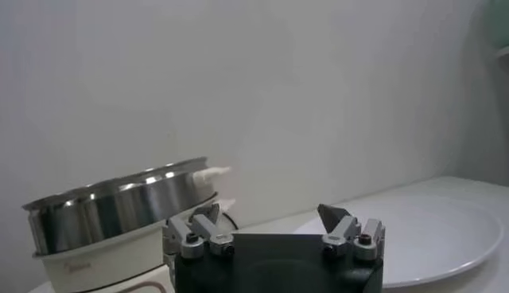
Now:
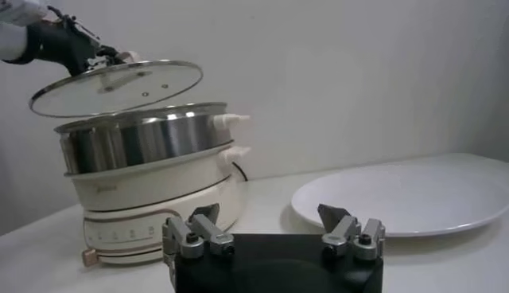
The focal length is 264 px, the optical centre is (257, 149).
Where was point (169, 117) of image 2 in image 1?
[147, 181]
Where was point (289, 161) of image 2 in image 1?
[277, 204]
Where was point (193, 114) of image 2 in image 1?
[173, 174]
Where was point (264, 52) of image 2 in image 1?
[241, 100]
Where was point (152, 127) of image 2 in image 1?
[130, 194]
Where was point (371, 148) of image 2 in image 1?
[358, 182]
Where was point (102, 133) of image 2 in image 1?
[76, 206]
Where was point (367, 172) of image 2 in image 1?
[357, 208]
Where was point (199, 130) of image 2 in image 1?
[179, 189]
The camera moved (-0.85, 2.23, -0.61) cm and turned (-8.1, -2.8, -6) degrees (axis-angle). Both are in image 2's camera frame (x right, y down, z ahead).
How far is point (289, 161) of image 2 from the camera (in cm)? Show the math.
Same point in image 1: (277, 204)
Lens distortion: small
Corrected for the turn = (277, 204) rotated by (8.1, 2.8, 6) degrees = (286, 169)
Disparity in y = 169 − 161 = 8 px, too small to triangulate
Depth ≈ 78.3 cm
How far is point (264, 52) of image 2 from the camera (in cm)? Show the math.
Same point in image 1: (241, 100)
Lens distortion: small
Corrected for the turn = (241, 100) rotated by (8.1, 2.8, 6) degrees = (261, 59)
Disparity in y = 59 − 52 = 7 px, too small to triangulate
Depth ≈ 73.9 cm
